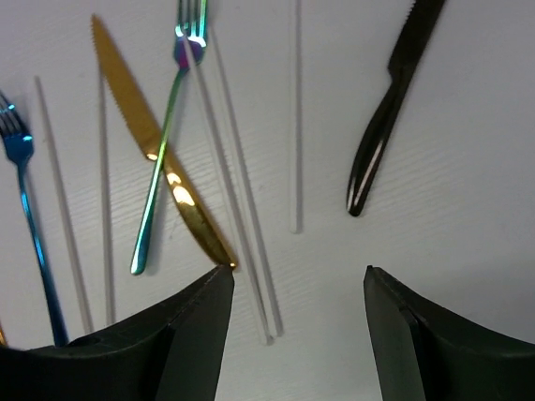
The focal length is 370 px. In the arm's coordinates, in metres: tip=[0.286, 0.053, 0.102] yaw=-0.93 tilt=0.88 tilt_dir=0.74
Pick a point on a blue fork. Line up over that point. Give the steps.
Blue fork: pixel (28, 207)
Where the gripper would land: (316, 256)
Offset right in the picture ≈ -0.219 m
Offset up in the picture ≈ 0.036 m
Picture right, in the arm's axes = (cos(yaw), sin(yaw)) = (cos(-0.93), sin(-0.93)) = (0.598, -0.802)
Picture up, in the arm's axes = (-sin(yaw), cos(yaw)) = (0.802, 0.598)
Move = offset right × picture right + offset up × picture up = -0.219 × (0.598, -0.802) + 0.036 × (0.802, 0.598) = (-0.102, 0.197) m
Target = tip + move = (0.286, 0.053) + (-0.102, 0.197) = (0.184, 0.250) m
Distance to move = √((-0.102)² + 0.197²) = 0.222 m
Lined up before moving (within 0.02 m)? 0.222 ≥ 0.02, so no
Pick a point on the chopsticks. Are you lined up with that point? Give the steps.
Chopsticks: pixel (246, 195)
Where the gripper would land: (316, 256)
Offset right in the picture ≈ -0.048 m
Offset up in the picture ≈ 0.042 m
Picture right, in the arm's axes = (cos(yaw), sin(yaw)) = (cos(-0.93), sin(-0.93)) = (0.598, -0.802)
Picture up, in the arm's axes = (-sin(yaw), cos(yaw)) = (0.802, 0.598)
Move = offset right × picture right + offset up × picture up = -0.048 × (0.598, -0.802) + 0.042 × (0.802, 0.598) = (0.005, 0.064) m
Target = tip + move = (0.286, 0.053) + (0.005, 0.064) = (0.291, 0.117) m
Distance to move = √(0.005² + 0.064²) = 0.064 m
Lined up (within 0.02 m)? 0.064 ≥ 0.02, so no
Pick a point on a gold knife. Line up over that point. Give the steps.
Gold knife: pixel (183, 195)
Where the gripper would land: (316, 256)
Offset right in the picture ≈ -0.094 m
Offset up in the picture ≈ 0.043 m
Picture right, in the arm's axes = (cos(yaw), sin(yaw)) = (cos(-0.93), sin(-0.93)) = (0.598, -0.802)
Picture up, in the arm's axes = (-sin(yaw), cos(yaw)) = (0.802, 0.598)
Move = offset right × picture right + offset up × picture up = -0.094 × (0.598, -0.802) + 0.043 × (0.802, 0.598) = (-0.022, 0.101) m
Target = tip + move = (0.286, 0.053) + (-0.022, 0.101) = (0.264, 0.154) m
Distance to move = √((-0.022)² + 0.101²) = 0.103 m
Lined up before moving (within 0.02 m)? 0.103 ≥ 0.02, so no
